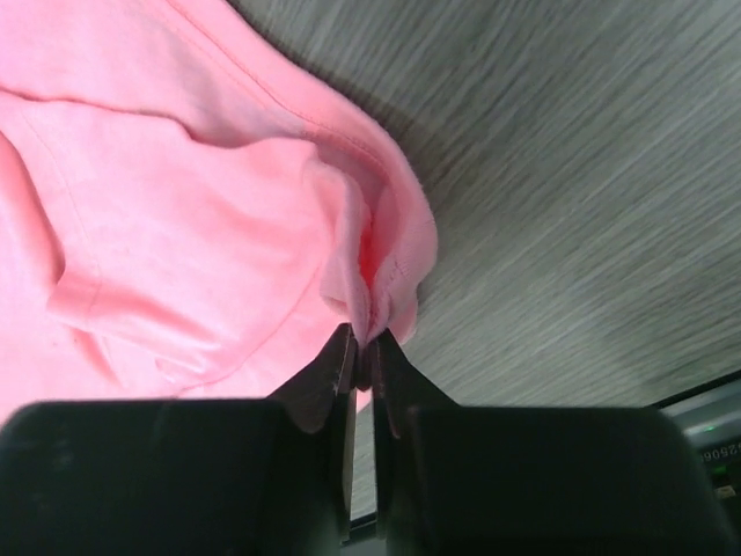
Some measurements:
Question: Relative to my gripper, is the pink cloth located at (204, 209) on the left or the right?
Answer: left

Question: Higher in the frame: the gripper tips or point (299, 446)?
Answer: the gripper tips

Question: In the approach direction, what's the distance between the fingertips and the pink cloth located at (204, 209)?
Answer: 64 mm

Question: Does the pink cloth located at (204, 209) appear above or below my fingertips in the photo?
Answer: above

